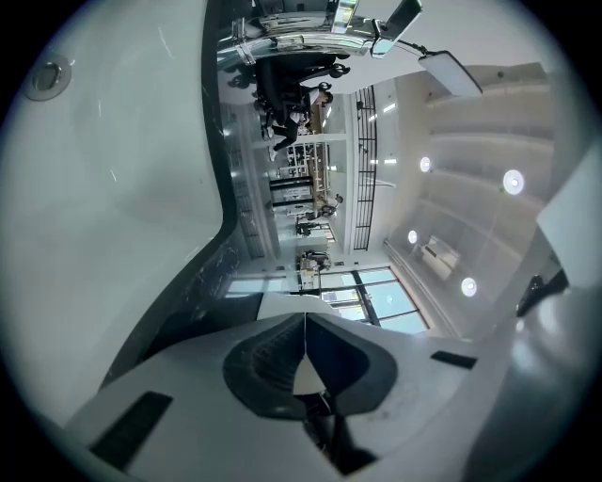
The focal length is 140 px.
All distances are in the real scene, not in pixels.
### Report the point-to-point distance between the point at column 392, row 201 and the point at column 425, row 223.
About 1.71 meters

### Camera distance of the point at column 379, row 162?
About 5.08 meters

### Guess how far the point at column 392, row 201 is from the lens.
About 5.62 meters

### How far does the camera sit from the point at column 372, row 188?
About 5.44 meters

### What's the spatial distance between the point at column 320, row 138 and the point at column 371, row 136?
About 2.16 meters

### Judging from the image, how far is the point at column 384, row 145 from the point at column 372, row 188?
About 1.93 meters

### Looking at this photo, what's the depth of the point at column 384, row 145?
About 4.72 meters

